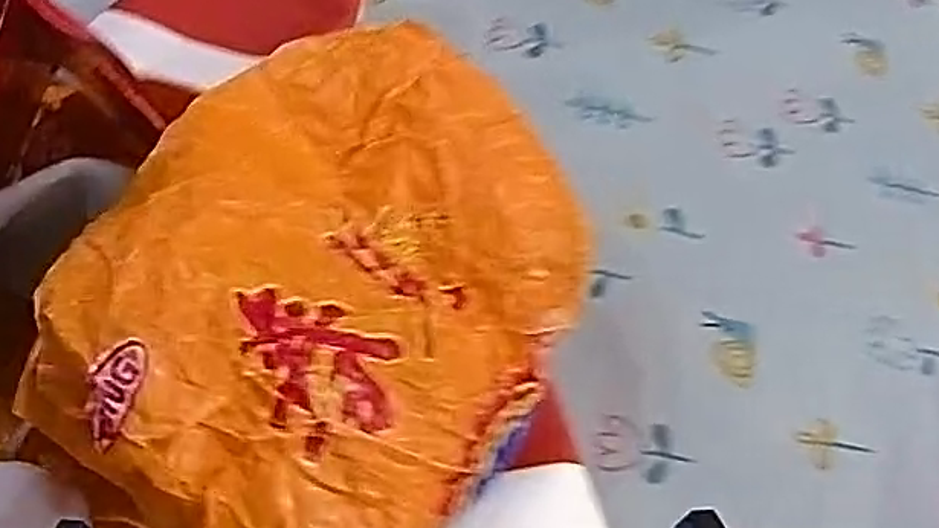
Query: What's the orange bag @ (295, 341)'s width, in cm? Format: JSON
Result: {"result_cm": 8.3}
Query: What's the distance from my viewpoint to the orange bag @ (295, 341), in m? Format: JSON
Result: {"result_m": 0.156}
